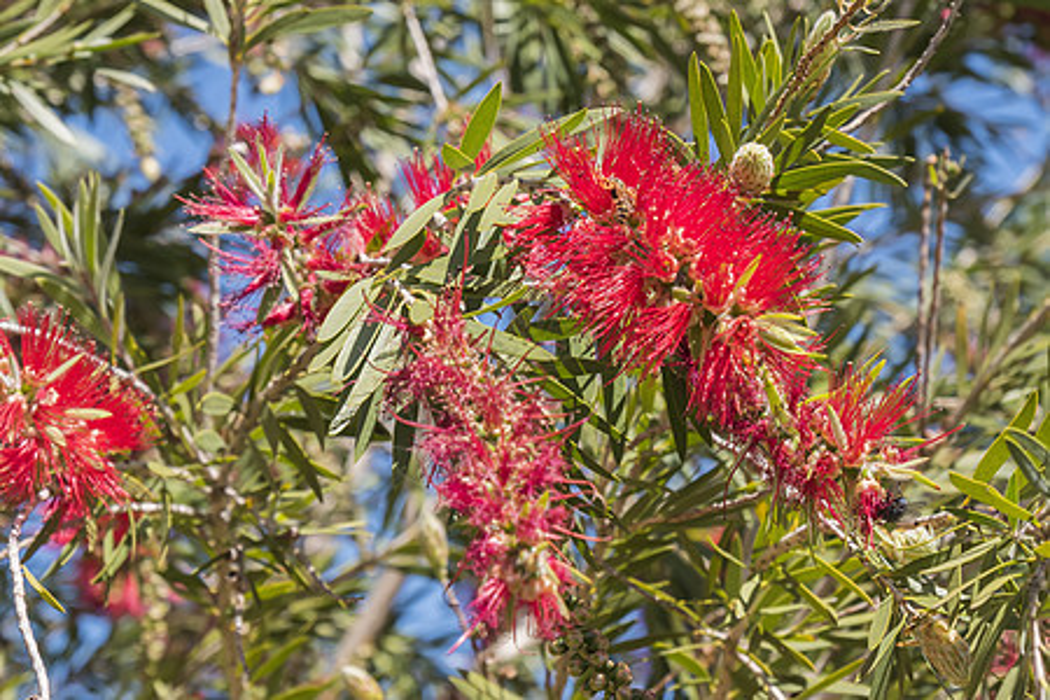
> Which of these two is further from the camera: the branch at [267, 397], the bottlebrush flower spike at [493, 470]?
The branch
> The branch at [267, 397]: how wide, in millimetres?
~4 mm
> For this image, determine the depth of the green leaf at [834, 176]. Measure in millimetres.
~488 mm
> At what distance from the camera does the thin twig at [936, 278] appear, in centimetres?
~60.3 cm
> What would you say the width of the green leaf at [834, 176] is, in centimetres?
~0.6 cm
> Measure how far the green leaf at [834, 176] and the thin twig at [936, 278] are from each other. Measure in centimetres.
~12.9 cm
